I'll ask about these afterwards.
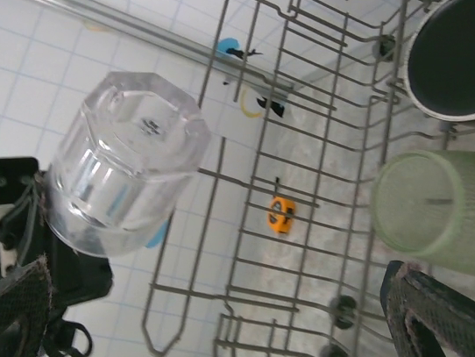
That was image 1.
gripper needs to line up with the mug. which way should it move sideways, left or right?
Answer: Right
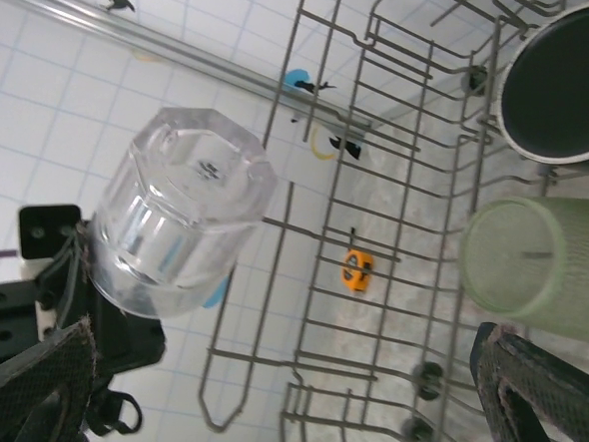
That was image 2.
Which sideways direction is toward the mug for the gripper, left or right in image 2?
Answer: Right
